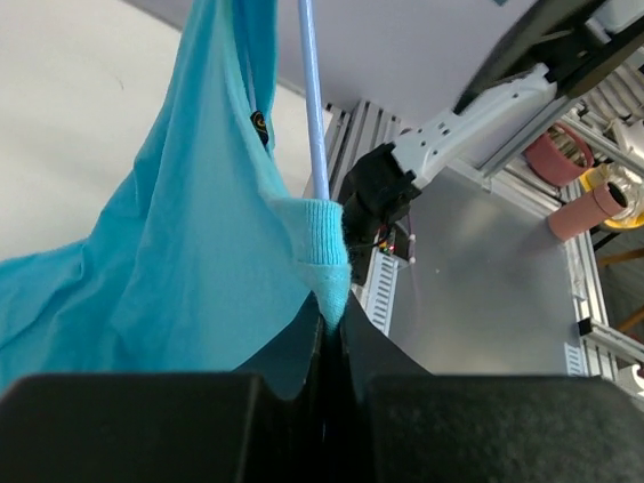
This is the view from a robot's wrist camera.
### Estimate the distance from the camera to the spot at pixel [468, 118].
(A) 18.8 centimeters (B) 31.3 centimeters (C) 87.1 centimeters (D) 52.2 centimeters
D

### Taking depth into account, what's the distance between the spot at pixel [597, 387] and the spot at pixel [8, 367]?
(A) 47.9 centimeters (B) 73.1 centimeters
A

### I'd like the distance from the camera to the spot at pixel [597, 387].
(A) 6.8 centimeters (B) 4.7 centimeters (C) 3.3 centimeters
C

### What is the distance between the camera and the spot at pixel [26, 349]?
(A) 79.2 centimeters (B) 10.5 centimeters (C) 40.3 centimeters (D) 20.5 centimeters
C

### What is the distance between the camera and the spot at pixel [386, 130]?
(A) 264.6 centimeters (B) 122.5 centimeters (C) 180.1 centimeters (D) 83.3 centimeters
D

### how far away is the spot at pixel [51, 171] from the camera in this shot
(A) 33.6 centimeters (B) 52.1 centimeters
B

